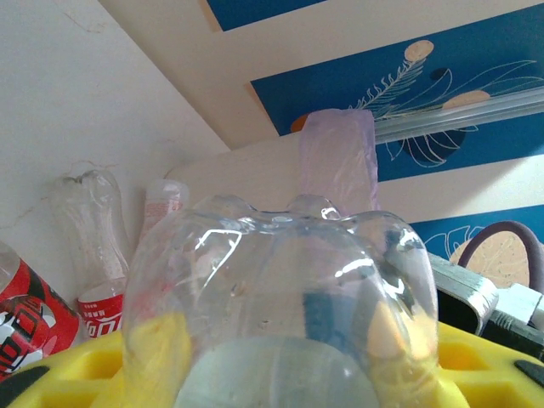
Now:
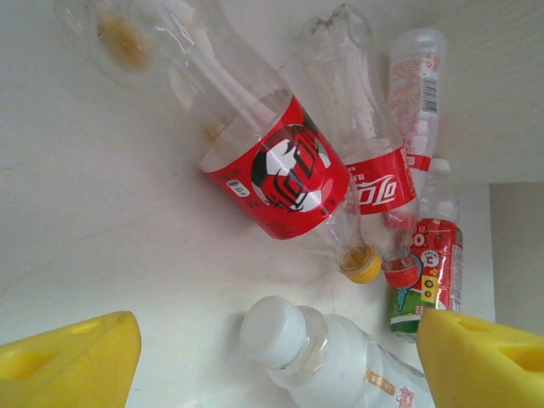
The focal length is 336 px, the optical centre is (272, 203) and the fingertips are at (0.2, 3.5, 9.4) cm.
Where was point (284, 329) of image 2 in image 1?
out of view
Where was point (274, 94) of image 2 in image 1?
out of view
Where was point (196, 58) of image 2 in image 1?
out of view
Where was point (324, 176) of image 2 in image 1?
[47, 335]
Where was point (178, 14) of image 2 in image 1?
out of view
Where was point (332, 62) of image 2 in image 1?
[79, 213]
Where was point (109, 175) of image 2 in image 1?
out of view
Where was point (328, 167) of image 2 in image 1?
[53, 325]
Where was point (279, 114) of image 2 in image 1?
[4, 285]
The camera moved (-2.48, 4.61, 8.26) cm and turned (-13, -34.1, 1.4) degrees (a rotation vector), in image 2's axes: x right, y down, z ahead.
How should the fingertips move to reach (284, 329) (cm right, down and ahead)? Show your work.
In image 1: out of view, so can't triangulate
Depth by eye ≈ 19.1 cm
Right of the camera = (x - centre x) × depth / focal length = (284 - 272) × 19.1 / 336 = 0.7 cm
Down from the camera = (y - centre y) × depth / focal length = (329 - 203) × 19.1 / 336 = 7.2 cm
Offset = (right, down, depth) - fingertips = (0.7, 7.2, 19.1) - (0.2, 3.5, 9.4) = (0.5, 3.7, 9.7) cm
Between the fingers? no
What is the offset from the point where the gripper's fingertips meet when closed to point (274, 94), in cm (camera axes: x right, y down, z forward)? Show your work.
In image 1: out of view, so can't triangulate
Depth by eye ≈ 17.4 cm
Right of the camera = (x - centre x) × depth / focal length = (274 - 272) × 17.4 / 336 = 0.1 cm
Down from the camera = (y - centre y) × depth / focal length = (94 - 203) × 17.4 / 336 = -5.6 cm
Offset = (right, down, depth) - fingertips = (0.1, -5.6, 17.4) - (0.2, 3.5, 9.4) = (-0.1, -9.1, 8.0) cm
Between the fingers? no
